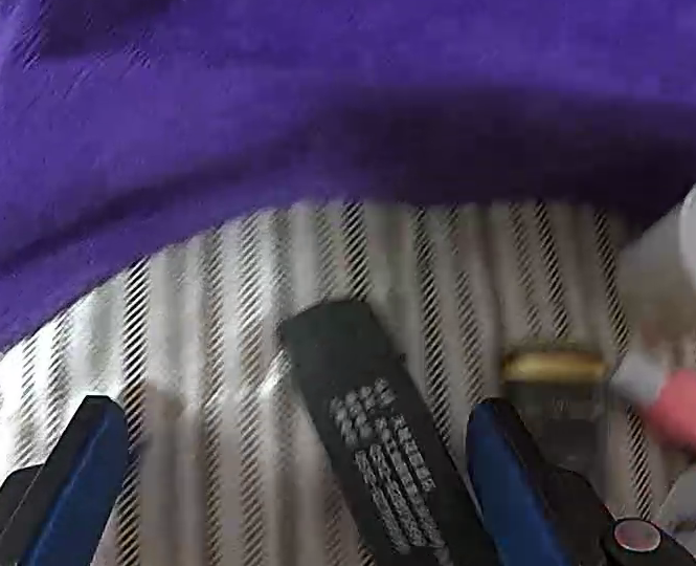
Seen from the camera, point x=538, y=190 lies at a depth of 14.2 cm.
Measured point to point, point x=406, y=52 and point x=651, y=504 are 12.6 cm apart.
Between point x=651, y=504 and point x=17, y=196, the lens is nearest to point x=17, y=196.
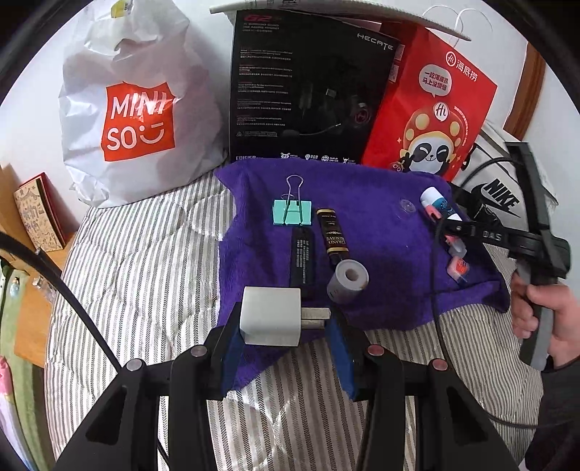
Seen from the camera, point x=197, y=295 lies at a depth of 18.9 cm.
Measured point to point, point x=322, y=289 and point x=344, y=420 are 12.1 cm apart.
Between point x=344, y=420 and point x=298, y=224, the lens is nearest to point x=344, y=420.
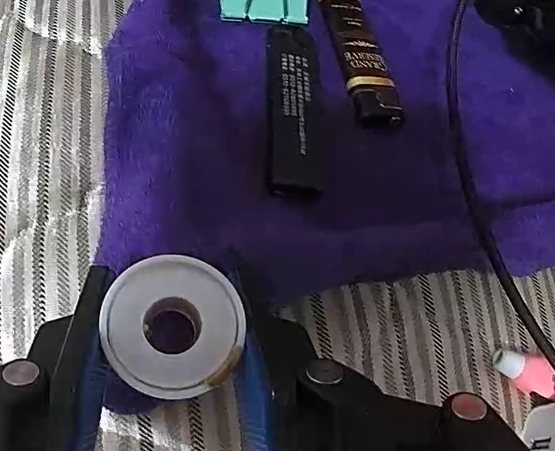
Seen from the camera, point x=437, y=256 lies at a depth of 16.1 cm.
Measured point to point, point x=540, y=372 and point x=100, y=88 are 22.0 cm apart.
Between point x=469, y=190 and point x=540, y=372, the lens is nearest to point x=540, y=372.
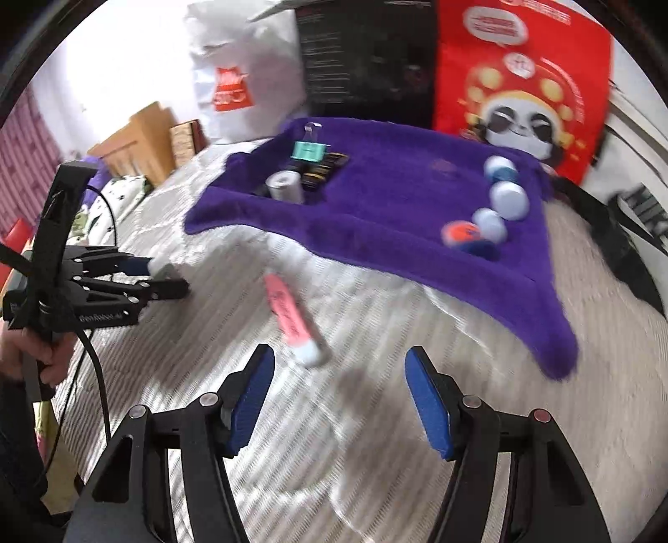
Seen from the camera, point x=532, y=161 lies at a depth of 20.9 cm.
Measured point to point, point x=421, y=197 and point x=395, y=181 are 3.8 cm apart.
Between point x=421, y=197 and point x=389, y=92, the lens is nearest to point x=421, y=197.
